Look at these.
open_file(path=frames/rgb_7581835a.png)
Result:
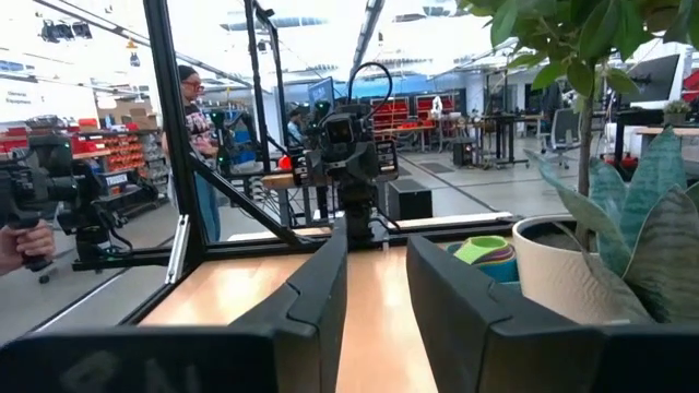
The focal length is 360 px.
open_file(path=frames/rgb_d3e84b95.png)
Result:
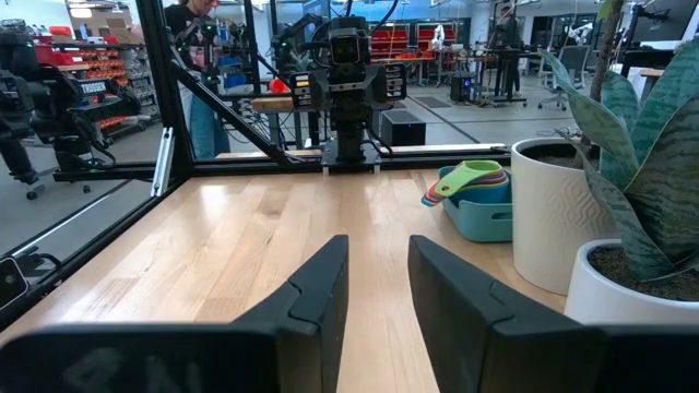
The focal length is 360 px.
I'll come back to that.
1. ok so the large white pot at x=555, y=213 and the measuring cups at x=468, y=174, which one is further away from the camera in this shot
the measuring cups
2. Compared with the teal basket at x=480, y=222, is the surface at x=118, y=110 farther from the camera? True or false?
true
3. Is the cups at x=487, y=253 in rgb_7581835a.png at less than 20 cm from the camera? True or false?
false
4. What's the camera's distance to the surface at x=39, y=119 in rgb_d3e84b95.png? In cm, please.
~69 cm
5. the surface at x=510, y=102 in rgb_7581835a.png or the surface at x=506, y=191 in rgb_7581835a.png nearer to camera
the surface at x=506, y=191 in rgb_7581835a.png
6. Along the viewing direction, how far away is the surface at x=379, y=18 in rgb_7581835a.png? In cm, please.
~456 cm
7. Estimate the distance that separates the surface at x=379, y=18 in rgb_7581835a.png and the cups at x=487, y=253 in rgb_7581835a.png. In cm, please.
~472 cm
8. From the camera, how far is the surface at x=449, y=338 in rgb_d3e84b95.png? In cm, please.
~8 cm
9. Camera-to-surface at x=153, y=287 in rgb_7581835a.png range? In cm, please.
~72 cm
